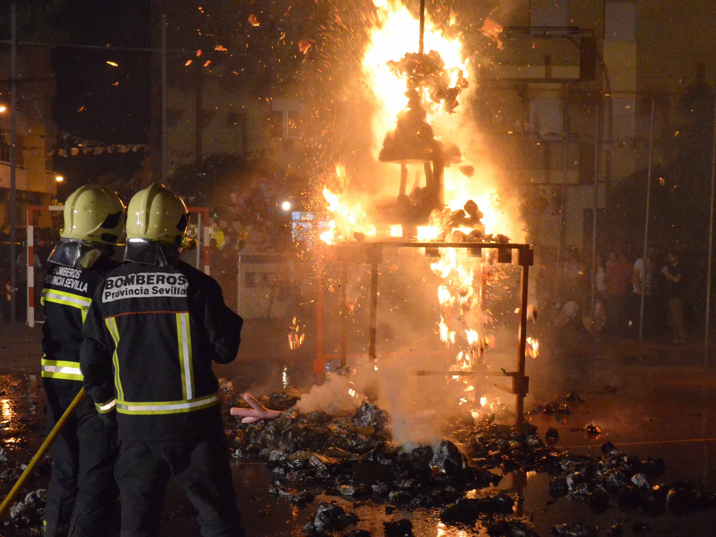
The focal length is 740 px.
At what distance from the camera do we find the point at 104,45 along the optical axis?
1973 cm

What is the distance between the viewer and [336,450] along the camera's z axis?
6193 mm

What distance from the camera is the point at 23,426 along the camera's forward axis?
24.4ft

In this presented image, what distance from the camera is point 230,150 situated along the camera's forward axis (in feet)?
67.5

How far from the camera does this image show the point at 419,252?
14339 mm

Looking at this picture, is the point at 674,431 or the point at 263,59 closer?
the point at 674,431

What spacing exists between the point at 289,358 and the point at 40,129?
2552 cm

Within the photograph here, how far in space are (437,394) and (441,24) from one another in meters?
5.47

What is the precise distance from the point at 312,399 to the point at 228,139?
47.0 ft

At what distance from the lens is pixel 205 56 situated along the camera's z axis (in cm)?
1982

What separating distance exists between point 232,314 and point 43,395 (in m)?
6.11

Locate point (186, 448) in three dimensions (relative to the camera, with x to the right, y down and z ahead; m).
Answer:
(-0.83, 0.87, 3.58)

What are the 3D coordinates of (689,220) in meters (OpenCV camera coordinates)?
(7.06, -1.02, 16.10)

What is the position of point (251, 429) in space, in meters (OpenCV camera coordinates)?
(-1.00, 1.52, 7.00)

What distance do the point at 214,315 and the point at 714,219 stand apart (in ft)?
35.5

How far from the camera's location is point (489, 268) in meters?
11.2

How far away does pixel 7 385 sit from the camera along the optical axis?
370 inches

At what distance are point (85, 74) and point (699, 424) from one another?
909 inches

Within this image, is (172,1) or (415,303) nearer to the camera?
(415,303)

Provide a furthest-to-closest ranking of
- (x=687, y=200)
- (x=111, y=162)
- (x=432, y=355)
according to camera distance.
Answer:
(x=111, y=162) > (x=687, y=200) > (x=432, y=355)

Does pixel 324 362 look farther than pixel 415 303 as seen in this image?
No

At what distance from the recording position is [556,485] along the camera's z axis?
18.6 feet

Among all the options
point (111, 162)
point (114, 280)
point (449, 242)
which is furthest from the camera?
point (111, 162)
